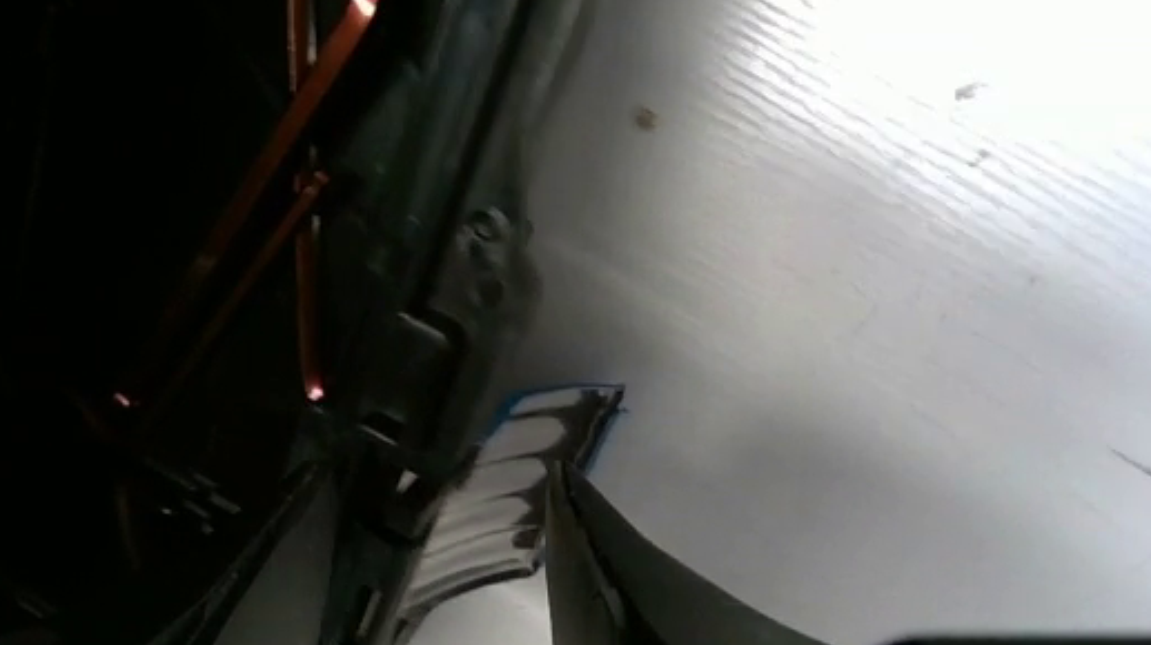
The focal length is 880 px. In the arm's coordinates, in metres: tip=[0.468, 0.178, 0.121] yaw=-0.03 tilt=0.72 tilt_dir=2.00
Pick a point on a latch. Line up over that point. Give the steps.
Latch: at (508, 492)
Where the gripper would land: (441, 478)
Gap right in the image: about -0.012 m, after correcting for the viewing angle (in raw pixels, the point is right of the landing spot)
Gap up in the image: about -0.030 m
Image right, in the arm's axes = (cos(yaw), sin(yaw)) = (cos(-0.03), sin(-0.03)) = (1.000, -0.030)
Image up, in the arm's axes = (-sin(yaw), cos(yaw)) = (0.030, 1.000)
Move = gap right * image right + gap up * image up = -0.012 * (1.000, -0.030) + (-0.030) * (0.030, 1.000) = (-0.013, -0.030) m
Target = tip + move = (0.468, 0.178) + (-0.013, -0.030) = (0.455, 0.148) m
Distance to move = sqrt((-0.013)^2 + (-0.030)^2) = 0.033 m
Lined up before moving (within 0.02 m)? 0.033 >= 0.02, so no
